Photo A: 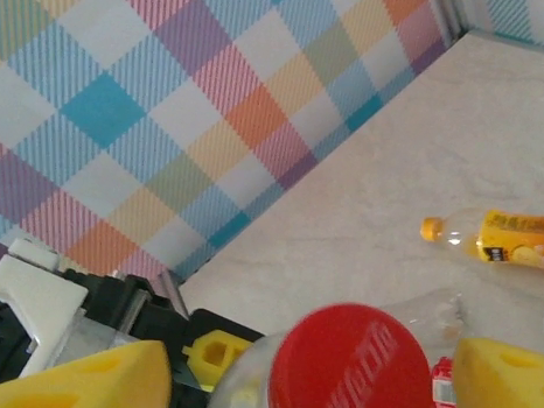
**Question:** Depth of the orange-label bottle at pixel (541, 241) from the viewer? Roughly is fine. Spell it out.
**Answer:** Four hundred sixty-two millimetres.

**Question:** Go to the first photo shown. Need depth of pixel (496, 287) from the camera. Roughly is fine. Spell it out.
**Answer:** Five hundred sixteen millimetres.

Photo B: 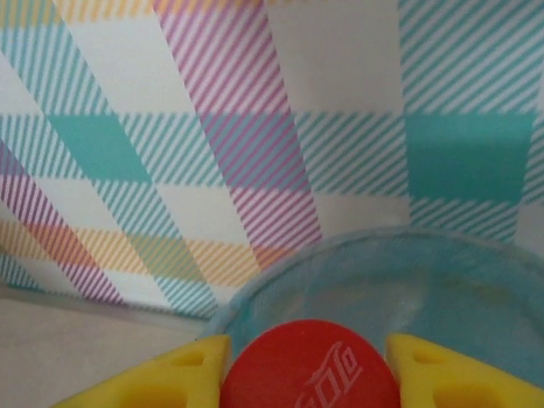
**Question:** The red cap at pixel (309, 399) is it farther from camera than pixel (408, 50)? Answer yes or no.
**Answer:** No.

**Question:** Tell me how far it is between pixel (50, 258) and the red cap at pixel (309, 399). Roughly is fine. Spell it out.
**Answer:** Seven hundred fifteen millimetres.

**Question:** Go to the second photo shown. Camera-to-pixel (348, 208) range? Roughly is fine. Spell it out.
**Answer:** Four hundred nineteen millimetres.

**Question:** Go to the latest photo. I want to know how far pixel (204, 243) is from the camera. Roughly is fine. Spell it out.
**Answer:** Five hundred thirty-nine millimetres.

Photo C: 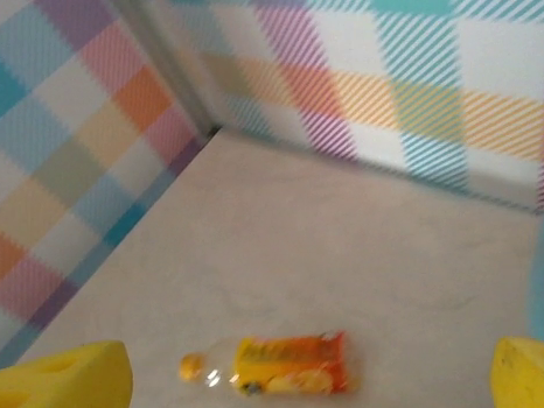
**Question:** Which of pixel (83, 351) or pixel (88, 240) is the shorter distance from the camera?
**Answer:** Pixel (83, 351).

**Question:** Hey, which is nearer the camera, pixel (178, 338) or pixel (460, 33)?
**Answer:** Pixel (460, 33).

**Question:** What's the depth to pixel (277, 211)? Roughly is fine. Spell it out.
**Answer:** Six hundred ninety-five millimetres.

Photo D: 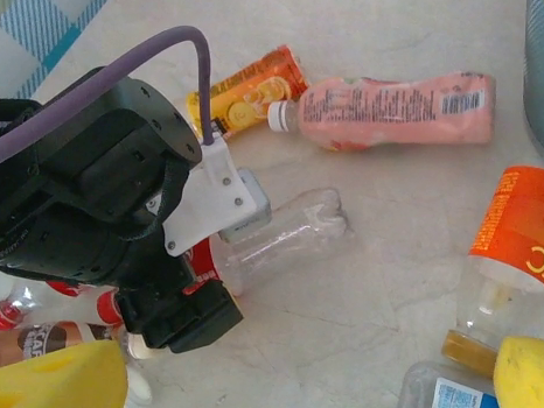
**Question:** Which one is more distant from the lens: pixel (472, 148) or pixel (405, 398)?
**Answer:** Pixel (472, 148).

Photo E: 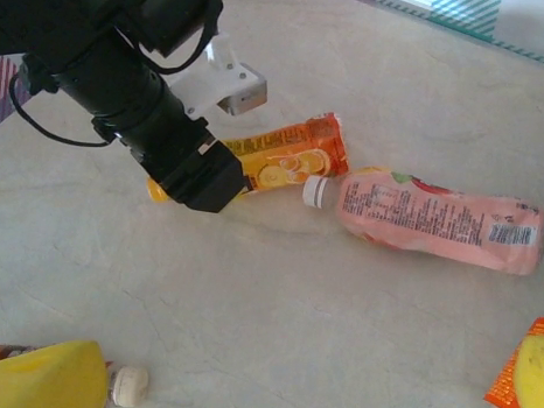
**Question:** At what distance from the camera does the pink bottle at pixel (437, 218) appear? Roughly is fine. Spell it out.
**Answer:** Three hundred seventy-four millimetres.

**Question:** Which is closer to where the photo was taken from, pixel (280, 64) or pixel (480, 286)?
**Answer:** Pixel (480, 286).

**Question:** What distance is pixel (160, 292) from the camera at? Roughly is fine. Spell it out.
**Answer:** Four hundred sixty-two millimetres.

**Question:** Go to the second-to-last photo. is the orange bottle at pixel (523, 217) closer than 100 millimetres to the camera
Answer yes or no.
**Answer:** No.

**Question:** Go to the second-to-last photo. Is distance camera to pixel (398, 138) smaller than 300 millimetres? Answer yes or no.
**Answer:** No.

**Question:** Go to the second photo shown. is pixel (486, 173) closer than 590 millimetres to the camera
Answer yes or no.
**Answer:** Yes.

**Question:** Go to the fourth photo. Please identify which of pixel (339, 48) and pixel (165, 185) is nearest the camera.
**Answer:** Pixel (165, 185).

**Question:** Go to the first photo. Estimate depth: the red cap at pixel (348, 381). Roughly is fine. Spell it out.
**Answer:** Eighty-five millimetres.

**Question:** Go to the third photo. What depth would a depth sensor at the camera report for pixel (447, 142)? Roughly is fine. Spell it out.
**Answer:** Five hundred fifty-four millimetres.

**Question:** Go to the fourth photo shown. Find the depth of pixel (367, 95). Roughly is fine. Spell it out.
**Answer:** Three hundred ninety-nine millimetres.

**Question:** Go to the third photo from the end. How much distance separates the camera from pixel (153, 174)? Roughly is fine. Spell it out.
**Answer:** Eight hundred seventy-three millimetres.

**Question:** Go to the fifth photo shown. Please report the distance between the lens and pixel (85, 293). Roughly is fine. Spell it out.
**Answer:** Four hundred eighty millimetres.

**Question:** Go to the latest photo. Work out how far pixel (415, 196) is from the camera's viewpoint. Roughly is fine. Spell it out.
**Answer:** Three hundred eighty-one millimetres.

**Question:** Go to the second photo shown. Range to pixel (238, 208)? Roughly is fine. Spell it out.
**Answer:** Four hundred seventy-one millimetres.

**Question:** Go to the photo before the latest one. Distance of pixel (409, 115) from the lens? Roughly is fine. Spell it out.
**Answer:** Three hundred eighty-five millimetres.

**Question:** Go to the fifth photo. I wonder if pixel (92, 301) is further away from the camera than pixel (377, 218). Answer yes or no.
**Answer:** Yes.

